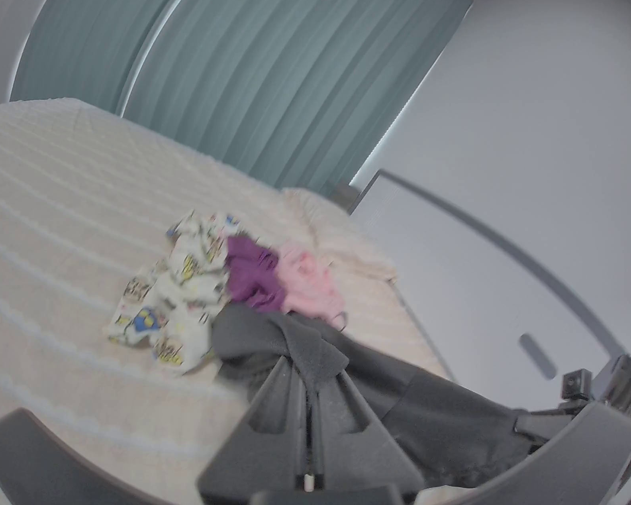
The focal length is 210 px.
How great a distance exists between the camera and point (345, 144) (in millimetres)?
1473

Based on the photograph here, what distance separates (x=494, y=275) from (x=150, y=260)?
90.9 cm

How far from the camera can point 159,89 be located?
2.973 feet

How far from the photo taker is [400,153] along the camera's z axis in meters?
1.199

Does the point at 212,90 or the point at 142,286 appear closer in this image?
the point at 142,286

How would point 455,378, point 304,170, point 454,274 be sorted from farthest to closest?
point 304,170 > point 454,274 > point 455,378

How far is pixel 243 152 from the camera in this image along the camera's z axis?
1.301m

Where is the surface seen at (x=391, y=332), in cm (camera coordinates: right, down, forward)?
(24.1, 25.1, 61.0)

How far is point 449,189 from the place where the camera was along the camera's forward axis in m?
0.818

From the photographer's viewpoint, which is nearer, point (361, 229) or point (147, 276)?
point (147, 276)

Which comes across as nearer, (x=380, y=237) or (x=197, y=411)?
(x=197, y=411)

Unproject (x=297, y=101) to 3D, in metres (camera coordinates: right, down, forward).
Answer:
(-0.115, -1.015, 1.195)

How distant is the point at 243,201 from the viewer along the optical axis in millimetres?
759

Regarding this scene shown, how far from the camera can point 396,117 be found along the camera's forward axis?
1373 millimetres

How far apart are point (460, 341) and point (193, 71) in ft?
6.360

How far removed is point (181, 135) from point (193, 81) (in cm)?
37.5

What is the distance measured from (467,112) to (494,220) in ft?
2.260

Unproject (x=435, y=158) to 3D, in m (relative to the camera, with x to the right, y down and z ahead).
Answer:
(0.640, -0.489, 0.947)

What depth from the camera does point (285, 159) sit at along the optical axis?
1.406m

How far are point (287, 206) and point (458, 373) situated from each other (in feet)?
3.199

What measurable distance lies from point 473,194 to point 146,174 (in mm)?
1188

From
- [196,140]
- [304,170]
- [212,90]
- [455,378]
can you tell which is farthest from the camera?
[304,170]

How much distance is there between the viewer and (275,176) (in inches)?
57.71
